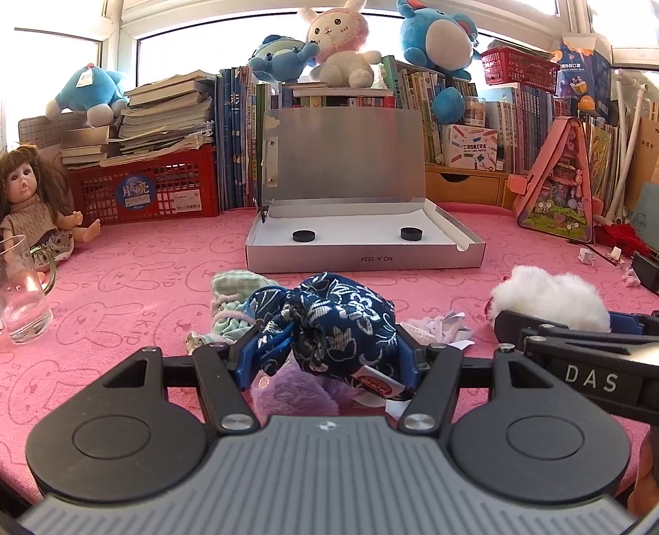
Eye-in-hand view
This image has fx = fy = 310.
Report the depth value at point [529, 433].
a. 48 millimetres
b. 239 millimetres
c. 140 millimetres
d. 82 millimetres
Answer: a
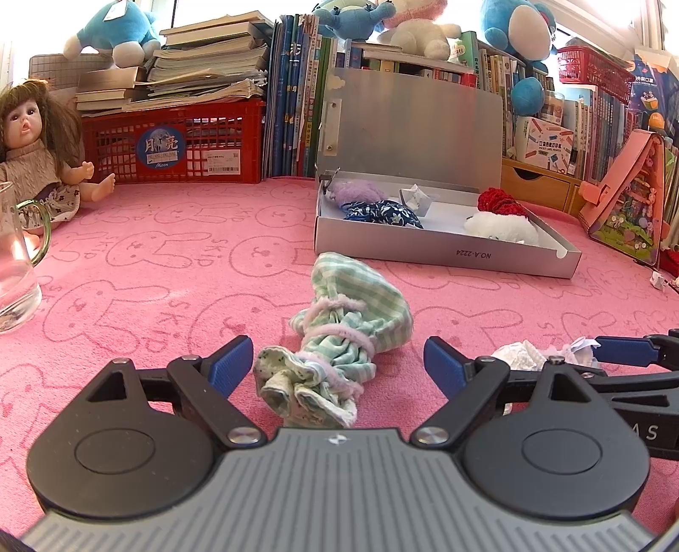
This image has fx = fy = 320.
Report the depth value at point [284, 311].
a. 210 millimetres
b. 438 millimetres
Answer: a
